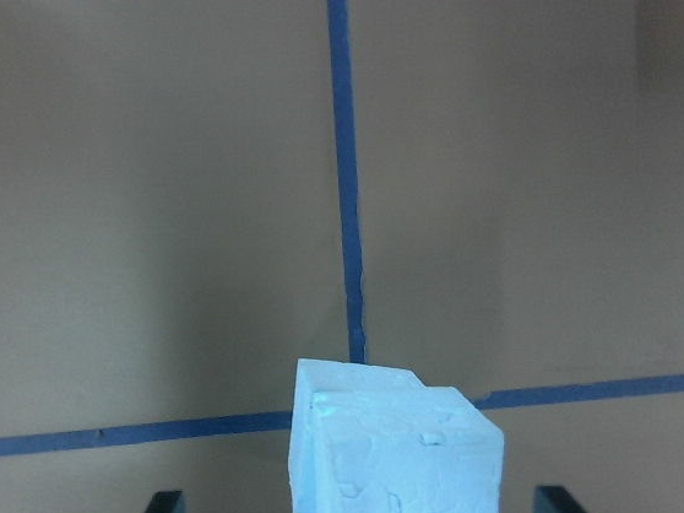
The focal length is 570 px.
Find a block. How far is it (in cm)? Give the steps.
Pixel: (410, 459)
Edge pixels: (316, 489), (498, 488)
Apparent span = √((498 − 316)² + (489 − 488)²) = 182 px
Physical span ≈ 6.5 cm
Depth = focal length × physical span / apparent span = 570 × 6.5 / 182 = 20.4 cm
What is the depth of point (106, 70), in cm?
27.6
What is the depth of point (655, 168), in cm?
30.0
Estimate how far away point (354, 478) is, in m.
0.194
